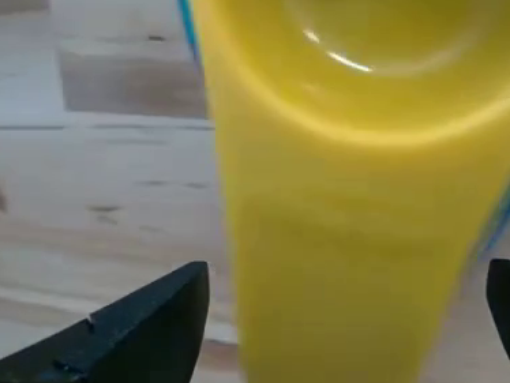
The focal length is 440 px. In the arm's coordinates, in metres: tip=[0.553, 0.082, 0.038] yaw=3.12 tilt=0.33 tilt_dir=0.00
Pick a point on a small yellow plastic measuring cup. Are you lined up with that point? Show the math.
Small yellow plastic measuring cup: at (394, 64)
Spot straight below the gripper: (353, 278)
Gap right in the image ≈ 0.010 m
Gap up in the image ≈ 0.052 m
Image right, in the arm's axes = (cos(yaw), sin(yaw)) = (cos(3.12), sin(3.12)) = (-1.000, 0.022)
Image up, in the arm's axes = (-sin(yaw), cos(yaw)) = (-0.022, -1.000)
Move = gap right × image right + gap up × image up = 0.010 × (-1.000, 0.022) + 0.052 × (-0.022, -1.000) = (-0.011, -0.052) m
New position = tip + move = (0.553, 0.082) + (-0.011, -0.052) = (0.542, 0.030) m
Distance to move = √((-0.011)² + (-0.052)²) = 0.053 m
Lined up (within 0.02 m)? 0.053 ≥ 0.02, so no
